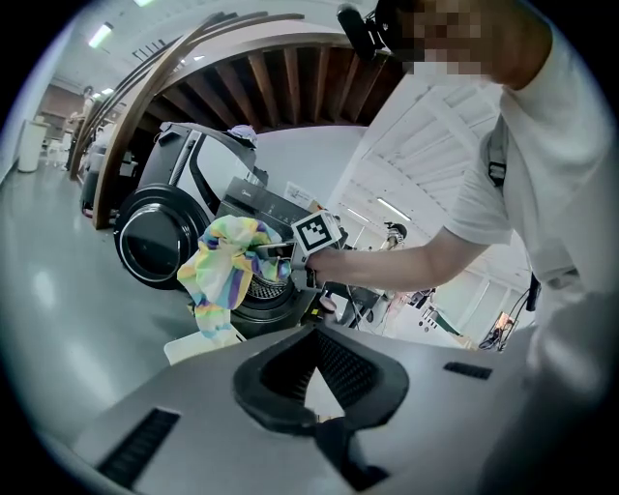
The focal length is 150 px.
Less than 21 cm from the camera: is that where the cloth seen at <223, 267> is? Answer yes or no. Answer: no
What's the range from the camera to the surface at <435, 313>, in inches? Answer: 91.7 in
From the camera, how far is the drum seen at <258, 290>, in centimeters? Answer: 72.0 cm
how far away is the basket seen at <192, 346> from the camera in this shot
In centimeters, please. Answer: 48.4 cm
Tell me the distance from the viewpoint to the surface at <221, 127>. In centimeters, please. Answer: 142.8 cm
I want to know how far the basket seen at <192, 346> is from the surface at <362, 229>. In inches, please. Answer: 209.5 in
